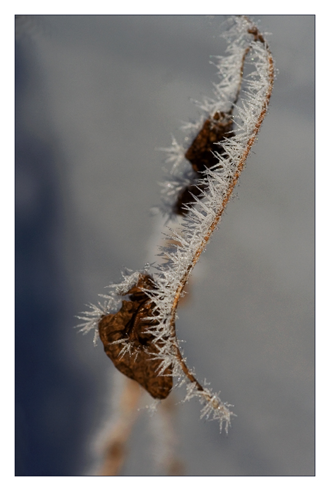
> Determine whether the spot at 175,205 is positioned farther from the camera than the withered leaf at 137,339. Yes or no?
yes
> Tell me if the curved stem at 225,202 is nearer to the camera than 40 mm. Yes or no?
no
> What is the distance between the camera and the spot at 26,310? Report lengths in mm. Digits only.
105
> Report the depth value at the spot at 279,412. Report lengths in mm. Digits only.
106
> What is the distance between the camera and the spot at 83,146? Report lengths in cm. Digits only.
10.6
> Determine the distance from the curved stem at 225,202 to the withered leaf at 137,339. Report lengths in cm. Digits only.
3.0
